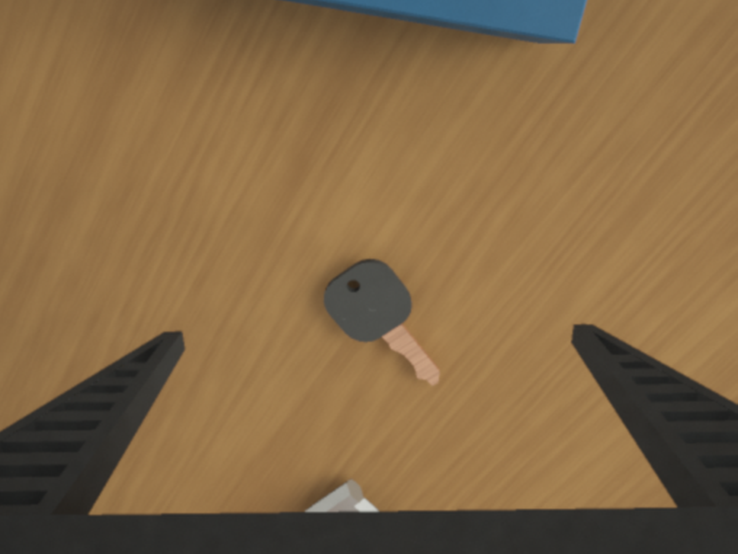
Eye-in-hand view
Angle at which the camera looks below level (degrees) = 67
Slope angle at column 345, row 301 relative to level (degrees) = 0
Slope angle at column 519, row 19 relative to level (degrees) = 0
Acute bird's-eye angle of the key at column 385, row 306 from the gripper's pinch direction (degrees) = 54
